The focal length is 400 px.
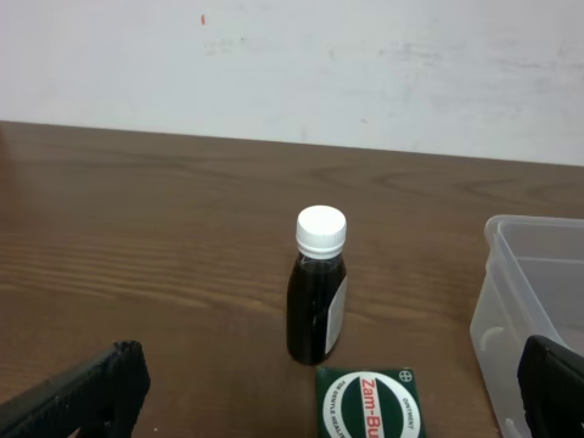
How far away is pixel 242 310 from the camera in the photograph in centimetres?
32.5

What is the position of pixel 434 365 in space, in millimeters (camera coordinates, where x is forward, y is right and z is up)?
(279, 104, -107)

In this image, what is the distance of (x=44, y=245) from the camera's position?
399 millimetres

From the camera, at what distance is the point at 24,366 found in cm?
28.3

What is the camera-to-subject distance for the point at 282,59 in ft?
1.808

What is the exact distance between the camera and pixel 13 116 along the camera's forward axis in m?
0.668

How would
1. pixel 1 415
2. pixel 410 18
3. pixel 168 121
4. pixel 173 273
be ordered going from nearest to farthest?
1. pixel 1 415
2. pixel 173 273
3. pixel 410 18
4. pixel 168 121

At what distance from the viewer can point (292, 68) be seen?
556mm

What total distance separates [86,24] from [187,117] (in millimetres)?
177

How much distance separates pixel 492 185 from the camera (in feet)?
1.673

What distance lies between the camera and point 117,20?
56.0 cm

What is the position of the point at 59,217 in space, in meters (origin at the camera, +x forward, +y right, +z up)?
(0.440, -0.247, 0.002)

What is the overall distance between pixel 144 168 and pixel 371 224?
0.308 m

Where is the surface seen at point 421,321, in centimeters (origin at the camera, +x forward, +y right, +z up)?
(31.3, 10.6, -8.4)

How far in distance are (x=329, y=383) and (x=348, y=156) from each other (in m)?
0.397

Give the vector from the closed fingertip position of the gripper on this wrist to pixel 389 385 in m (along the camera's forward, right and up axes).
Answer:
(0.142, 0.053, -0.068)

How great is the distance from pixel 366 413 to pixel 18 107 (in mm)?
705

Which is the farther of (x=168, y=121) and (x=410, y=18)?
(x=168, y=121)

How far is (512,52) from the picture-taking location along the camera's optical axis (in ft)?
1.633

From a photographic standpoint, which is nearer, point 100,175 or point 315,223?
point 315,223

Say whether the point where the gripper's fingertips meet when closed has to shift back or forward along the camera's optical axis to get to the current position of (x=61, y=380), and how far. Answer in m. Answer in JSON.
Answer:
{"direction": "back", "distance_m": 0.020}

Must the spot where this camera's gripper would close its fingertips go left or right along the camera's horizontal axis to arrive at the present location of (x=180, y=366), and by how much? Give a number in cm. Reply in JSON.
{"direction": "left", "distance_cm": 8.4}

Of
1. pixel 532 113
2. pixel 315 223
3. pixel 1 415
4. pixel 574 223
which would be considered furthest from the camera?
pixel 532 113

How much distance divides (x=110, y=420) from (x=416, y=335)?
0.261m

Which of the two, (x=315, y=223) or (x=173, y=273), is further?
(x=173, y=273)

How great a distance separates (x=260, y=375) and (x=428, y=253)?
209 mm

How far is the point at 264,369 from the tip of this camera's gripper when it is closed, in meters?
0.200
